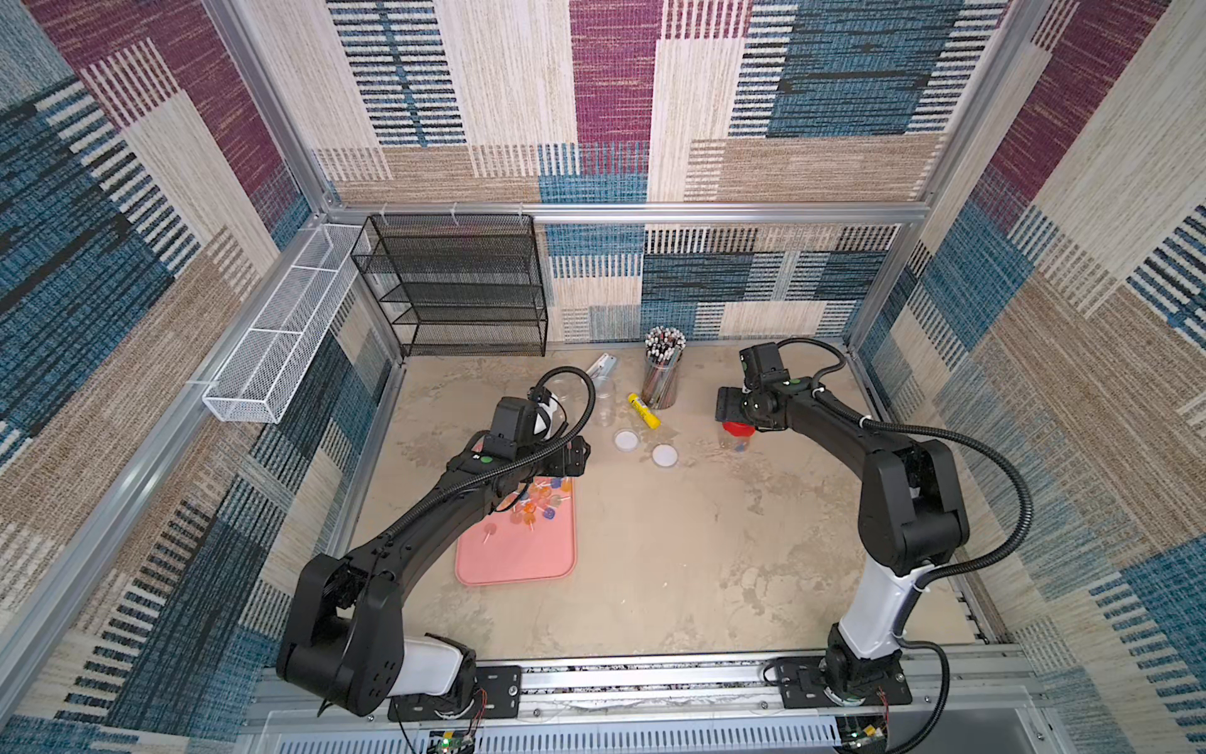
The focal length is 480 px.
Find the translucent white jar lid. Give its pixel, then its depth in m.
(627, 441), 1.046 m
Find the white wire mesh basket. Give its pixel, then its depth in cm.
(254, 385), 71.2 cm
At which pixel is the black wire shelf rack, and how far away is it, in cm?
(448, 284), 112.6 cm
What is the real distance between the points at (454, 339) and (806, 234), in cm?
88.3
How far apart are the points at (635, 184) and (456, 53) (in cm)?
37.0
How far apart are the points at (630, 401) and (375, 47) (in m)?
0.784
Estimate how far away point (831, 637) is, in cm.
69.8
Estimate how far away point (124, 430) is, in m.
0.563
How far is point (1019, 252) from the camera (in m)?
0.760
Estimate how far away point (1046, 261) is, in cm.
71.4
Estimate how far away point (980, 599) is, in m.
0.873
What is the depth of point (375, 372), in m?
1.181
